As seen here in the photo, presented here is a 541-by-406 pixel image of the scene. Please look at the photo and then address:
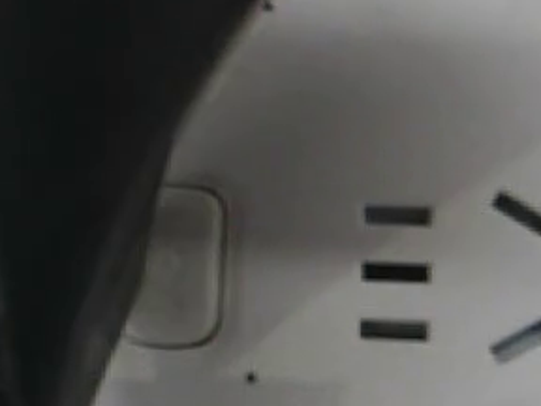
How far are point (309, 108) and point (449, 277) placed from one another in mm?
24

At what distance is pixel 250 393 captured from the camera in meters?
0.097

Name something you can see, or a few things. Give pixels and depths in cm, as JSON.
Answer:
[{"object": "power strip", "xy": [498, 87], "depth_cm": 9.9}]

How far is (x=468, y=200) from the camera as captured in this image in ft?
0.321

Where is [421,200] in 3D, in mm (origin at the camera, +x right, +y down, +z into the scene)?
(16, 0, 98)

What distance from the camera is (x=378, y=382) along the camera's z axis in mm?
96

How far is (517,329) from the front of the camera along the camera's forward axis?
0.096 m

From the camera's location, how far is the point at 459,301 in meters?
0.096

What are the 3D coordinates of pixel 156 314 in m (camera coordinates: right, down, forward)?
(-0.012, 0.012, 0.099)

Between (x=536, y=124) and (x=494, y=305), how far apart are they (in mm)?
20

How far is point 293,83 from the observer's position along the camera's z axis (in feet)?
0.332

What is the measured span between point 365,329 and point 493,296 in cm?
1.4

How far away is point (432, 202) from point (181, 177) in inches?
1.07

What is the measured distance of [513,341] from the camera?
9.6cm

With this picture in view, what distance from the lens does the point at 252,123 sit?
0.332ft
